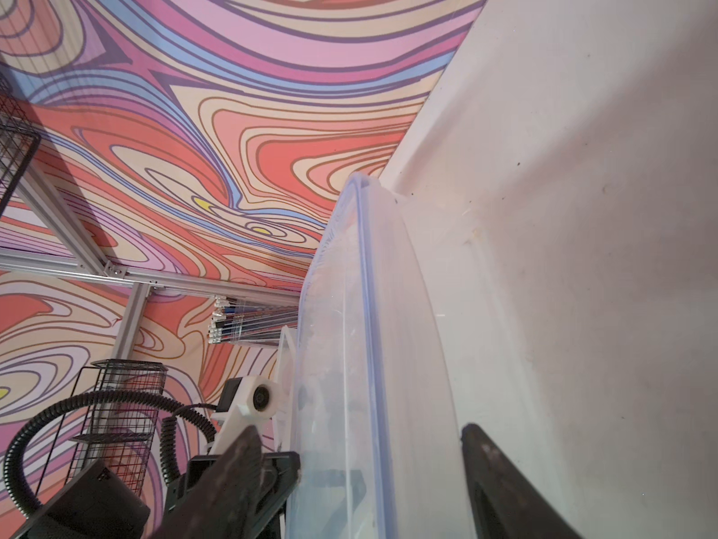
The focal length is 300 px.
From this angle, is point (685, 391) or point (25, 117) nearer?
point (685, 391)

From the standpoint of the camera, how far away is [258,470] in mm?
91

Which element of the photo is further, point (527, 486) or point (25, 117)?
point (25, 117)

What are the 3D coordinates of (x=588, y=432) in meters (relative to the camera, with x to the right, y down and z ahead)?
(0.091, 0.060, 0.119)

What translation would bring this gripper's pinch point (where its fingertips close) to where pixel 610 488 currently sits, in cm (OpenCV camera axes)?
(9.1, 2.4, 1.4)

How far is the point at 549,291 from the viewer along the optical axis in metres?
0.143

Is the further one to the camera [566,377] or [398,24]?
[398,24]

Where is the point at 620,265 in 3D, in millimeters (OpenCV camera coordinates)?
(102, -2, 117)

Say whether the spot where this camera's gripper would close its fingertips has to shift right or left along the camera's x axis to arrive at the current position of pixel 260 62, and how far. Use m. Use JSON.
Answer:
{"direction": "left", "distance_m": 0.103}

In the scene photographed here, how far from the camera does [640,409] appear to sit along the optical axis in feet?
0.344

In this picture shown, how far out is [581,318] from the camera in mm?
128

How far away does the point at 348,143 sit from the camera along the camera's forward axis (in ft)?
1.291

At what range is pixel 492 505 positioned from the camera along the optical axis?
7.5 centimetres

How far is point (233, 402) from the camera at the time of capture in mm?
269

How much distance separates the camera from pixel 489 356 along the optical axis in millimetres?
172

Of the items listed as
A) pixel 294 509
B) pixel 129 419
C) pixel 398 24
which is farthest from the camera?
pixel 129 419

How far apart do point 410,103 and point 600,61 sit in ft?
0.754

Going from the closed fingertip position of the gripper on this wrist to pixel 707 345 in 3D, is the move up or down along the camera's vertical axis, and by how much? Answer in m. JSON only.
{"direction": "up", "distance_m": 0.029}

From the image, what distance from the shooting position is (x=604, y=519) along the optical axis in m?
0.110

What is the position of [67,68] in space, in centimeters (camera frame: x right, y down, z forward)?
(-31.1, -20.1, 32.2)

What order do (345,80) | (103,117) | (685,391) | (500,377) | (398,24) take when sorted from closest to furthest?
1. (685,391)
2. (500,377)
3. (398,24)
4. (345,80)
5. (103,117)

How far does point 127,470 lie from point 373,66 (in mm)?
740

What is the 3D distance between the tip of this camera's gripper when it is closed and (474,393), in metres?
0.109

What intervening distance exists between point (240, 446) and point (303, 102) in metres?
0.350

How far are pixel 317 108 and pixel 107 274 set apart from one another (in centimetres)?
62.5

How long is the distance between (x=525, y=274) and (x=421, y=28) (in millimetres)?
246

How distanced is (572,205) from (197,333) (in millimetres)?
776
